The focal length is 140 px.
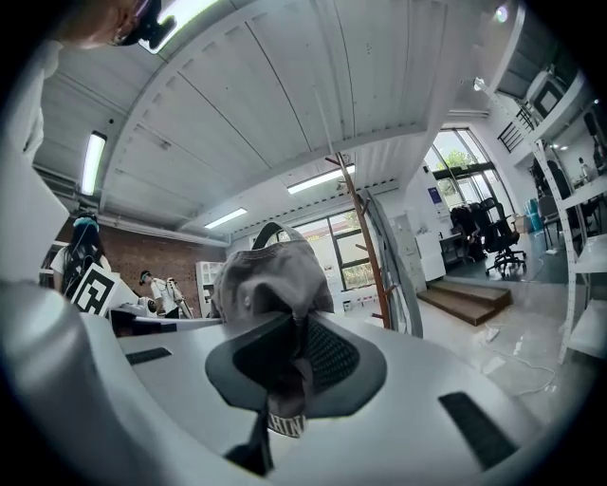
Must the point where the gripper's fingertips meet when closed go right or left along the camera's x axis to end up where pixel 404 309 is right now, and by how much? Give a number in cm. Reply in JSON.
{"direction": "right", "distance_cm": 45.9}

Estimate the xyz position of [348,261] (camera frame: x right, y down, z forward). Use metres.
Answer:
(1.225, 0.582, 3.803)

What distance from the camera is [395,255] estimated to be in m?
0.61

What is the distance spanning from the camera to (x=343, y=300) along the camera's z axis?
3186 mm

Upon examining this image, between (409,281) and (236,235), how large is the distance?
485.9 centimetres

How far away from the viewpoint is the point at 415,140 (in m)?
1.85

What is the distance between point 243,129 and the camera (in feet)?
4.71

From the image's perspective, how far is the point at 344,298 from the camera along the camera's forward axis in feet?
10.46

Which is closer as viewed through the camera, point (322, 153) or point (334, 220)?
point (322, 153)

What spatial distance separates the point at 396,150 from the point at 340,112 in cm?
153.5

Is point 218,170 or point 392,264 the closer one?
point 392,264

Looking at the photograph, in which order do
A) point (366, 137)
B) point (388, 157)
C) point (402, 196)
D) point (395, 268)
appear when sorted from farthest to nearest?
1. point (402, 196)
2. point (388, 157)
3. point (366, 137)
4. point (395, 268)

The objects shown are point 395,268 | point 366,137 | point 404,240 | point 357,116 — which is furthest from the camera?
point 404,240

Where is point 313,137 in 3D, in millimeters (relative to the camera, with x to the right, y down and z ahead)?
(137, -1506, 1811)

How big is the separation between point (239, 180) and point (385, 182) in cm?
356.9

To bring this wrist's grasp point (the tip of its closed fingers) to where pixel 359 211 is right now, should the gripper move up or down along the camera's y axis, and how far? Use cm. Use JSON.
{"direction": "up", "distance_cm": 19.7}

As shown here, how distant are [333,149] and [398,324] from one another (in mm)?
2280

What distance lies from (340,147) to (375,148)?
790 mm

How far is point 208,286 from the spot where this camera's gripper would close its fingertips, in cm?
445.3

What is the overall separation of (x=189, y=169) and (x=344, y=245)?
3.85m

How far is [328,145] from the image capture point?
1994mm

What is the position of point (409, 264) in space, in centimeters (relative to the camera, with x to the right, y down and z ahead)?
(228.8, 52.2, 267.1)

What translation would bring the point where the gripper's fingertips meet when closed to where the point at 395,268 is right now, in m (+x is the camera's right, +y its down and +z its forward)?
(0.439, 0.077, 0.490)

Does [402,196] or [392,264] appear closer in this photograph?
[392,264]

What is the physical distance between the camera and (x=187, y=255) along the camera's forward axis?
3.25m

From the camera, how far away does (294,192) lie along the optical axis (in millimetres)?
2464

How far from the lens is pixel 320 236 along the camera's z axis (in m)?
4.14
